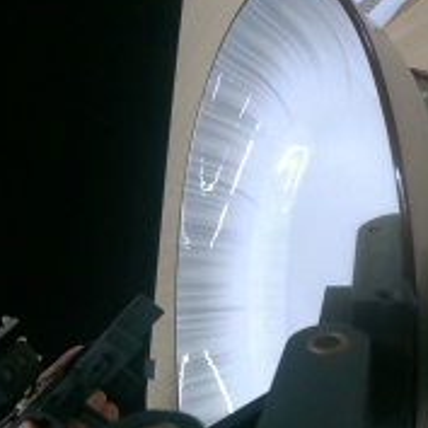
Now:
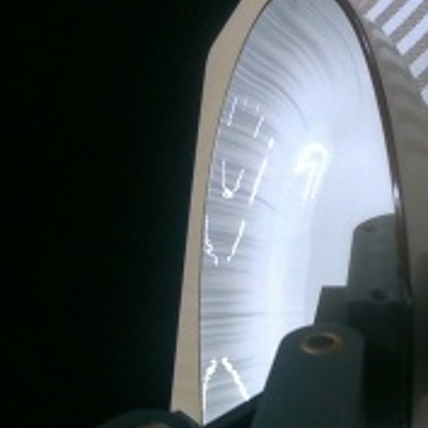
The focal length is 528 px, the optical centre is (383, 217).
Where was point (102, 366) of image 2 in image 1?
[101, 291]
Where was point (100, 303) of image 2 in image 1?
[96, 229]
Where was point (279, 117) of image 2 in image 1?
moved
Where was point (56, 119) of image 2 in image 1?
[44, 39]
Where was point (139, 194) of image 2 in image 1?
[132, 120]
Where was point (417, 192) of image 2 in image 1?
moved
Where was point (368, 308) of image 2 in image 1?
on the gripper
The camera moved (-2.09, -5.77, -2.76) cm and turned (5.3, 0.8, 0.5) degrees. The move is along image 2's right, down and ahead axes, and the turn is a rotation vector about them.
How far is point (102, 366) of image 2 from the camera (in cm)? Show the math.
Same point in image 1: (101, 291)
Lens distortion: small
With the camera's turn undone = (101, 291) rotated by (-5.3, -0.8, -0.5) degrees = (87, 345)
Shift in y = 345 - 366 = -21 px
Pixels from centre = 345 - 217 = 128 px
Depth = (focal length * move down - pixels from centre * move ahead) / shift = (528 * (-5.77) - 128 * (-2.76)) / (-21) = (-3046.56 - (-353.28)) / (-21) = -2693.28 / (-21) = 128.3 cm
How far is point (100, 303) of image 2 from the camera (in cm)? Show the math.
Same point in image 1: (96, 229)
Lens distortion: small
With the camera's turn undone = (96, 229) rotated by (-5.3, -0.8, -0.5) degrees = (85, 281)
Shift in y = 281 - 303 = -22 px
Pixels from centre = 281 - 217 = 64 px
Depth = (focal length * move down - pixels from centre * move ahead) / shift = (528 * (-5.77) - 64 * (-2.76)) / (-22) = (-3046.56 - (-176.64)) / (-22) = -2869.92 / (-22) = 130.5 cm
